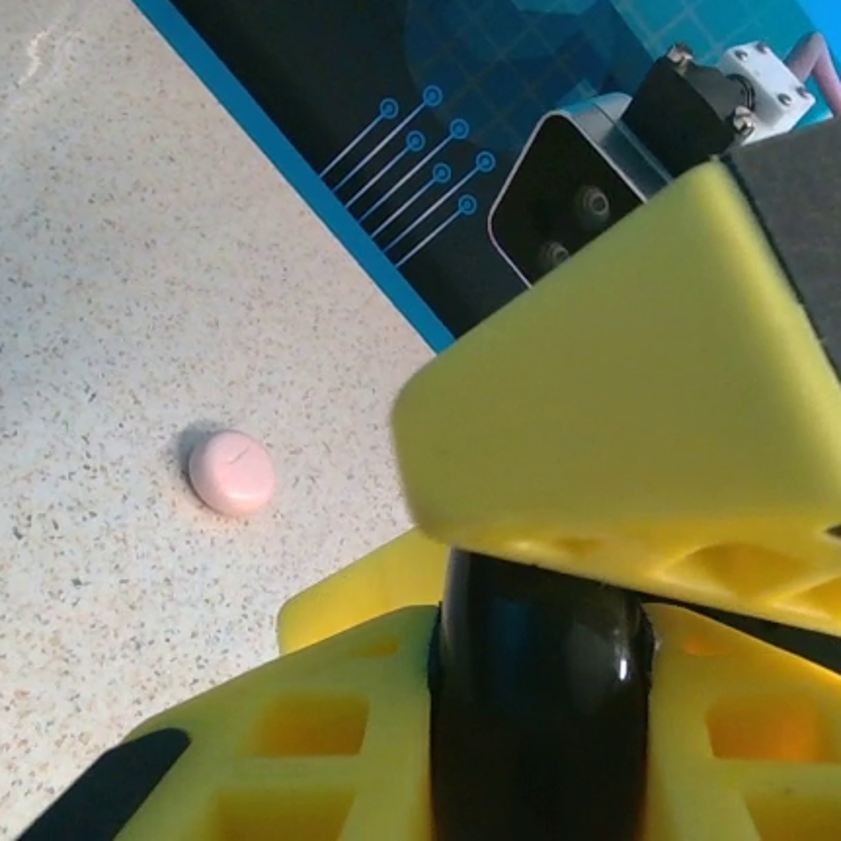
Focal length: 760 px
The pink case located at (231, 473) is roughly 4.8 centimeters across.
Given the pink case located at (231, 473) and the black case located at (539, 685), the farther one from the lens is the pink case.
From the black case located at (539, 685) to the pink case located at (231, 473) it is 37.3 centimeters.
